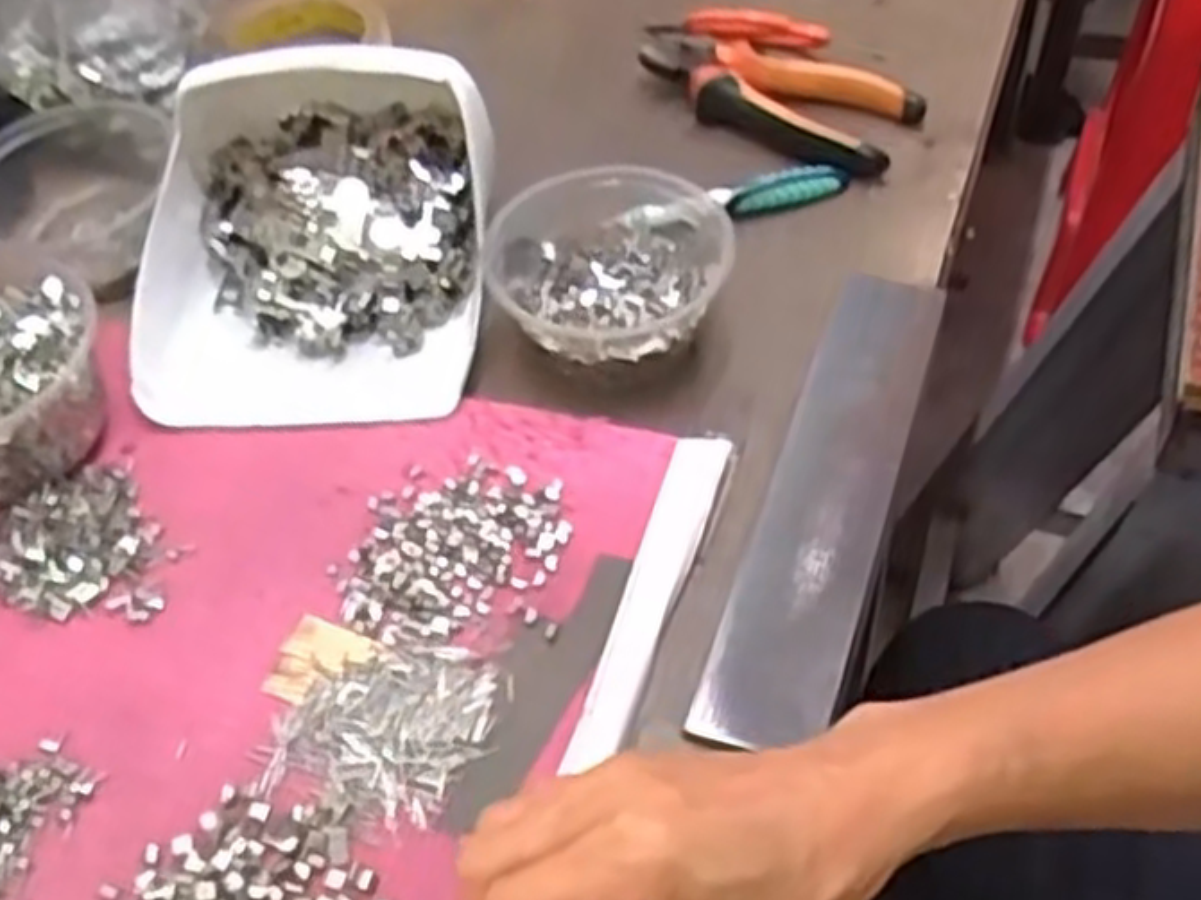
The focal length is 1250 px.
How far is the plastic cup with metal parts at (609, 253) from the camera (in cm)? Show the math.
Edge pixels: (483, 263), (734, 263)
Physical size: about 11.2 cm
Size in pixels = 734 - 483 = 251 px
Depth = focal length * physical size / size in pixels = 1250 * 11.2 / 251 = 55.8 cm
